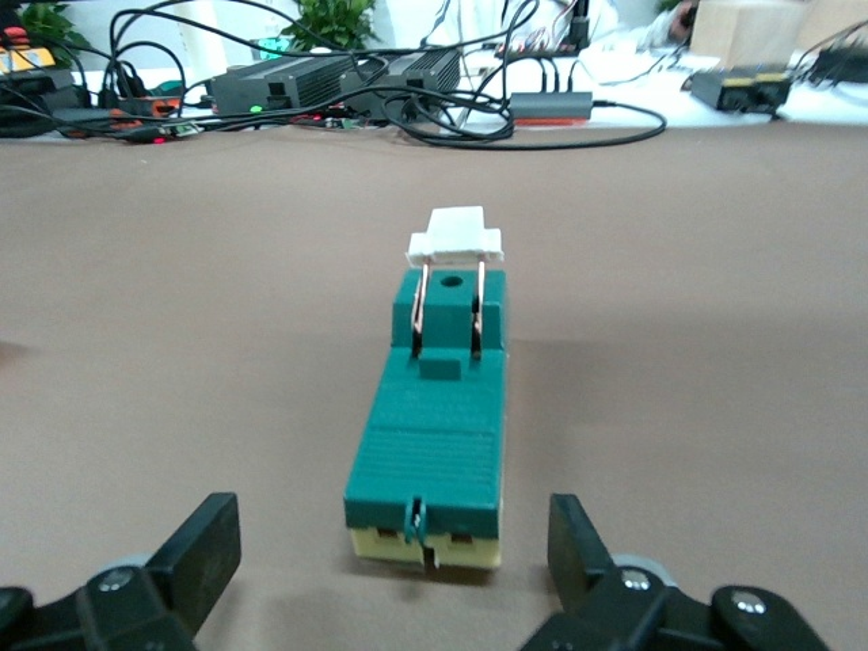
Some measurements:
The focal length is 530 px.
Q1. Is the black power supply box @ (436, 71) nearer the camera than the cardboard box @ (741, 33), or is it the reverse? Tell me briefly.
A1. Closer: the black power supply box

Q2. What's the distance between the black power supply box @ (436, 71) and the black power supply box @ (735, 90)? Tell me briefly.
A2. It comes to 35.4 cm.

